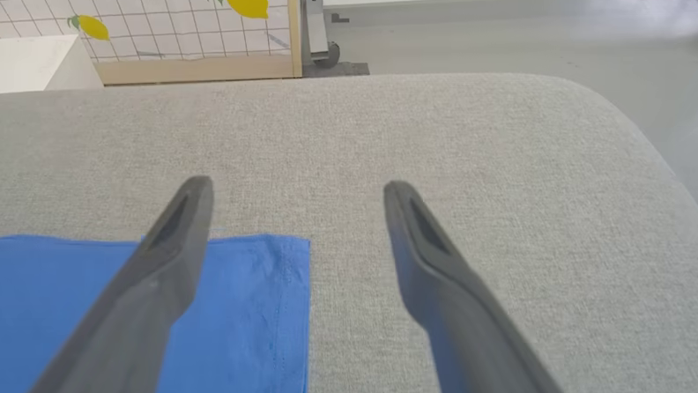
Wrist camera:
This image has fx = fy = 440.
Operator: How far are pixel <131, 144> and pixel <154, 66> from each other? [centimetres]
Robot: around 66.7 centimetres
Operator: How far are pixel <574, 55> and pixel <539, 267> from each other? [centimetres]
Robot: around 98.1 centimetres
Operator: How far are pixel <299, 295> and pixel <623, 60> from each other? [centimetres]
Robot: around 112.9 centimetres
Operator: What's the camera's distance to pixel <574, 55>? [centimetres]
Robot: around 110.4 centimetres
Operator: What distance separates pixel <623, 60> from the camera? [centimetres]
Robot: around 109.3 centimetres
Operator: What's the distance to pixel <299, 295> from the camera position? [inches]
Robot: around 10.8 inches
